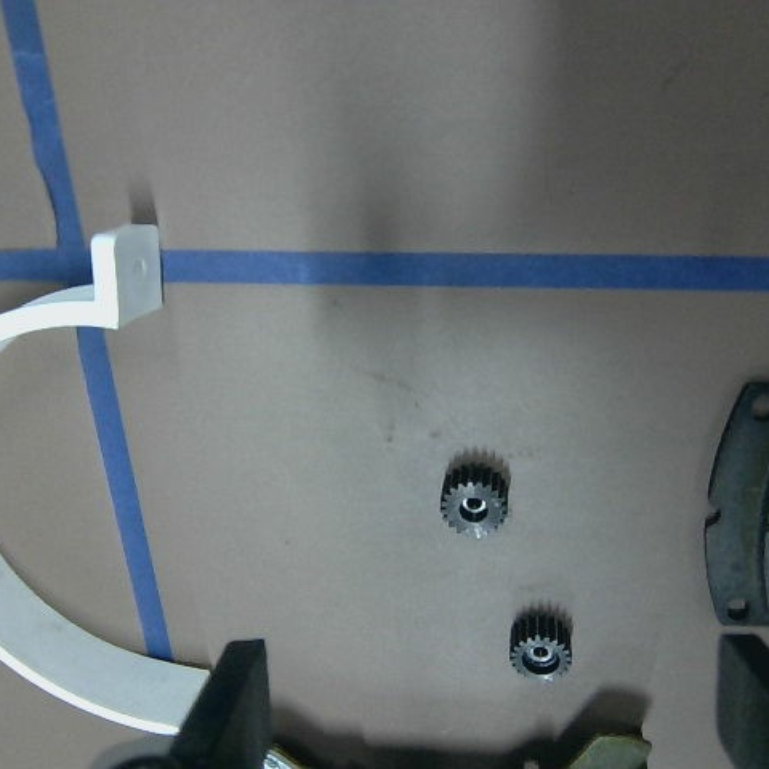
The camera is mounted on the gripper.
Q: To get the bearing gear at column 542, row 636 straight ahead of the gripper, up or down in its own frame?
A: down
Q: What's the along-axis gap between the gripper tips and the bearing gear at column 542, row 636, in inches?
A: around 3.7 in
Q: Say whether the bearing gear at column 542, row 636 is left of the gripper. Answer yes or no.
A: no
